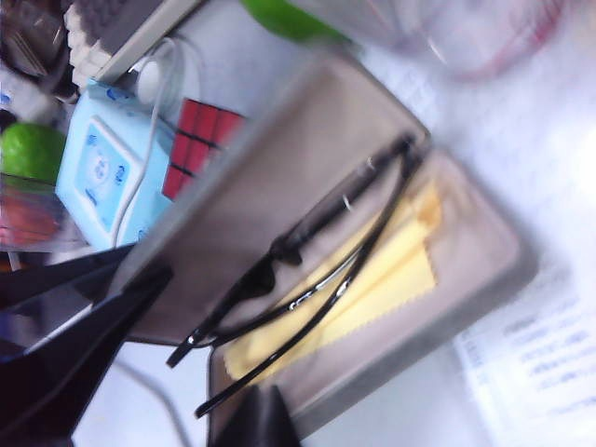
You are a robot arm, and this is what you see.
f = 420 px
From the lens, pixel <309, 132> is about 0.15 m away.
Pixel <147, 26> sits 0.33 m from the camera.
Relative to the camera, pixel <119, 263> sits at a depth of 0.18 m.
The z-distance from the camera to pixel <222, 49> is 0.31 m.
